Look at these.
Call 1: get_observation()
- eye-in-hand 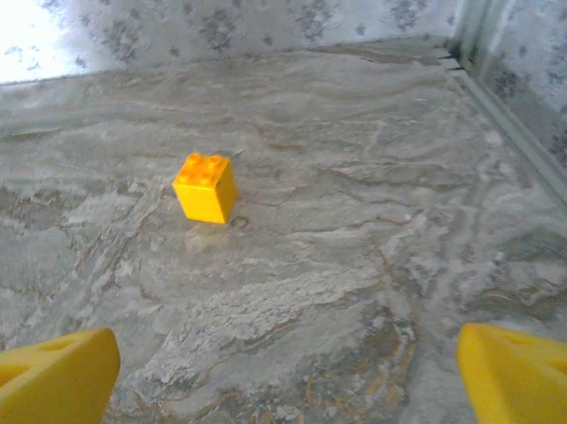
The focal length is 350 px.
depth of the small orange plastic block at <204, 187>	23.3 centimeters
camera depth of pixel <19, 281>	24.0 centimeters
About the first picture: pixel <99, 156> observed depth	32.4 centimeters
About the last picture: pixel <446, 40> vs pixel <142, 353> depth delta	24.5 centimeters
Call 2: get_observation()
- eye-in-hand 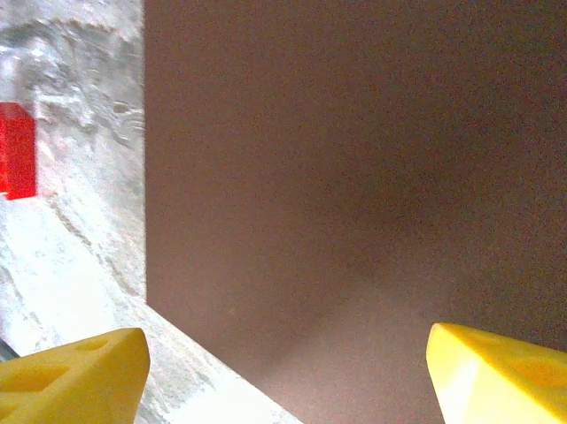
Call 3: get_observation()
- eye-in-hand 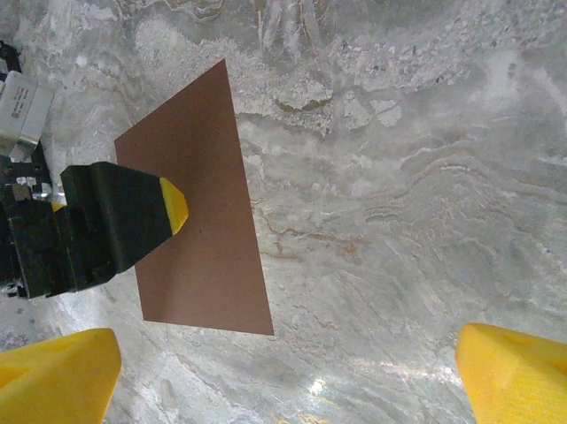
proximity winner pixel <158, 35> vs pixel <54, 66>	pixel <158, 35>
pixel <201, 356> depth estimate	28.9 centimeters
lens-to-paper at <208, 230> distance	26.5 centimeters
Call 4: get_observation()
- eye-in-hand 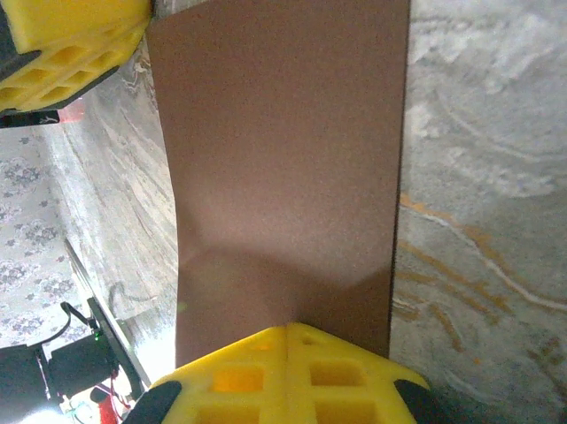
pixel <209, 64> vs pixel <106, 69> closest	pixel <209, 64>
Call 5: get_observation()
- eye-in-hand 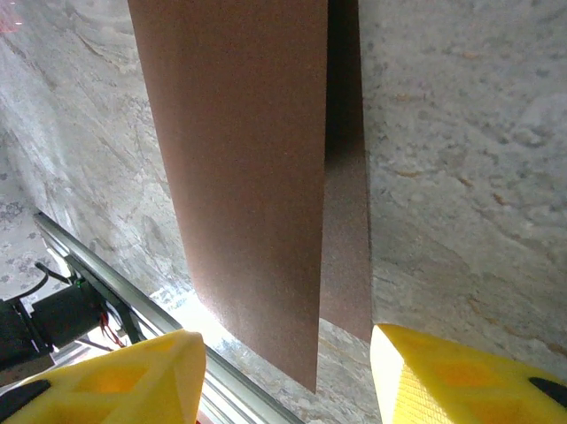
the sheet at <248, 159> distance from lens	11.0 centimeters
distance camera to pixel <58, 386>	6.3 centimeters
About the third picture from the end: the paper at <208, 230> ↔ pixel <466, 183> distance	18.3 centimeters
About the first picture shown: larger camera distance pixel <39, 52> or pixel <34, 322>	pixel <39, 52>
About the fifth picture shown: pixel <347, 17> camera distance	7.4 centimeters
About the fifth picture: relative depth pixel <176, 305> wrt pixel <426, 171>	16.4 centimeters
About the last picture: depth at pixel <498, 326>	7.8 centimeters
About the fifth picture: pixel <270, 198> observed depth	11.0 centimeters
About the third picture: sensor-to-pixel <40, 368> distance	7.0 centimeters
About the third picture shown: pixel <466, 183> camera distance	14.2 centimeters
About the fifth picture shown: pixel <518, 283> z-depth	7.1 centimeters
